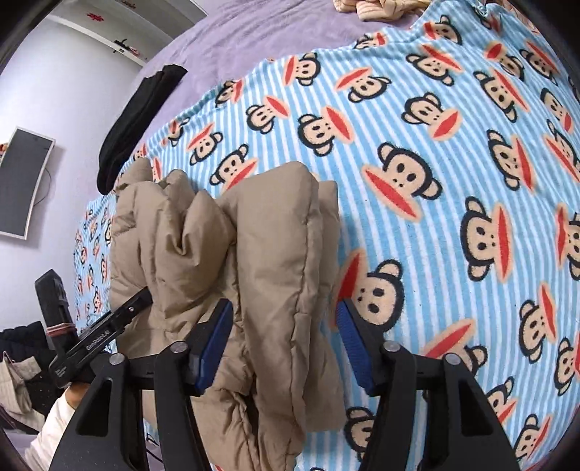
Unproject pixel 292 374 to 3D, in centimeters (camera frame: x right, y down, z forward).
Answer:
(0.5, 8.0, 12.4)

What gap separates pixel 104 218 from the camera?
0.506 metres

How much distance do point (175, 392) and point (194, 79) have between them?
0.649 metres

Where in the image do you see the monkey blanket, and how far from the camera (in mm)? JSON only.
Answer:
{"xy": [452, 163], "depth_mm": 175}

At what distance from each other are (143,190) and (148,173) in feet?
0.377

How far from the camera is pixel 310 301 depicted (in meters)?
0.135

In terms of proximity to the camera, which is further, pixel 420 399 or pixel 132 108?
pixel 132 108

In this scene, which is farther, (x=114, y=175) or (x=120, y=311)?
(x=114, y=175)

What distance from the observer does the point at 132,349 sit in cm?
18.7

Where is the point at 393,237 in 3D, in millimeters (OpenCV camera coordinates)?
(107, -10, 199)

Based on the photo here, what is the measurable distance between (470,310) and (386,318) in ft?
0.289

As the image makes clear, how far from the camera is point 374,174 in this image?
0.217 meters

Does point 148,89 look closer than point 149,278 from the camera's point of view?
No

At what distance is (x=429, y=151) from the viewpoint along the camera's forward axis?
0.189m

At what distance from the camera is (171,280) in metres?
0.156

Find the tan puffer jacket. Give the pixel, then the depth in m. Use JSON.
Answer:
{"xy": [275, 261], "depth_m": 0.141}

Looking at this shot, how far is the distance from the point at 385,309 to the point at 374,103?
0.827ft

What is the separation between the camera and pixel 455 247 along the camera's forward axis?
16.7cm

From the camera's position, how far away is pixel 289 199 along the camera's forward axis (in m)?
0.141
